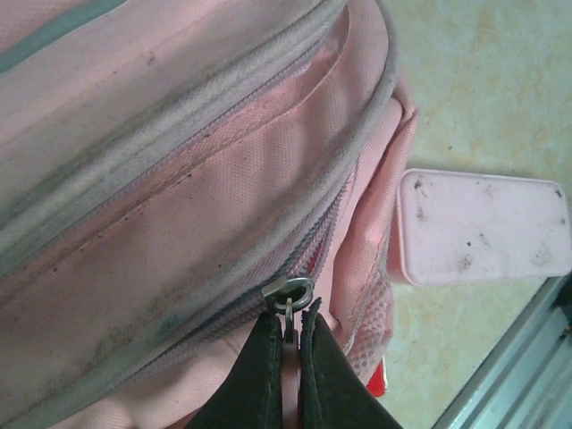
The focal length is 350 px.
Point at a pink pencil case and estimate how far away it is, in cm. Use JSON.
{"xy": [466, 227], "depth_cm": 27.1}
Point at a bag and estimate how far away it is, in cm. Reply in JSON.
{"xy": [203, 154], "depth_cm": 20.7}
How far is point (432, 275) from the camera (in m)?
0.250
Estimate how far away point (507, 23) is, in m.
0.368
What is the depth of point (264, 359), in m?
0.071
